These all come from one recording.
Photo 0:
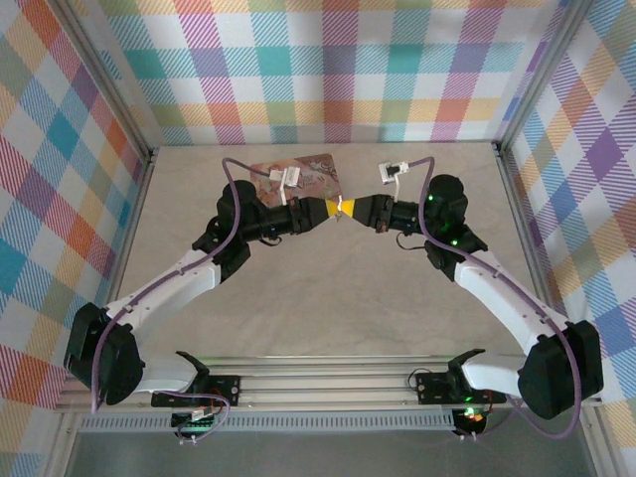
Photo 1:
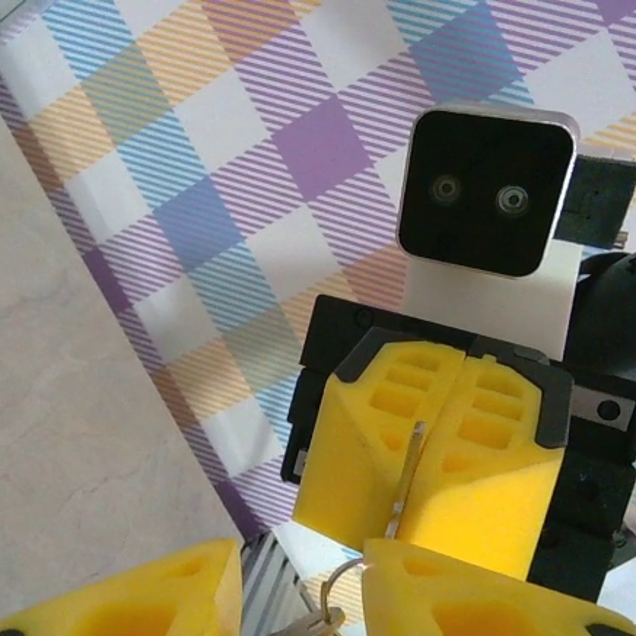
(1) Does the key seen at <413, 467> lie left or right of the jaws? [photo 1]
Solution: That's right.
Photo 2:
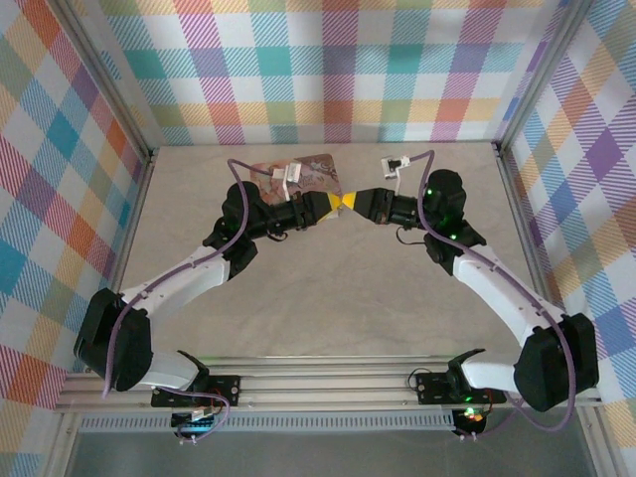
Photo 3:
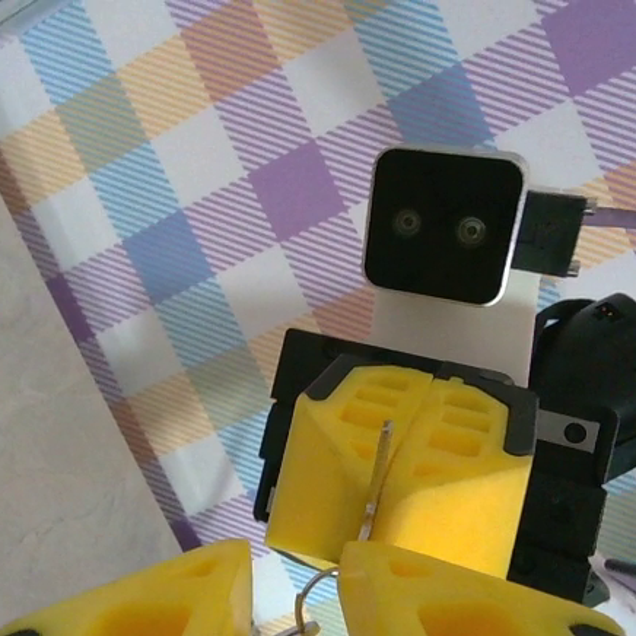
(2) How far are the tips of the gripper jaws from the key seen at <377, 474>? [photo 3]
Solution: Looks like 2.0 cm.
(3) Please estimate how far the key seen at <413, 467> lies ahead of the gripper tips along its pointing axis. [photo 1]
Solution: 1.3 cm in the pointing direction.
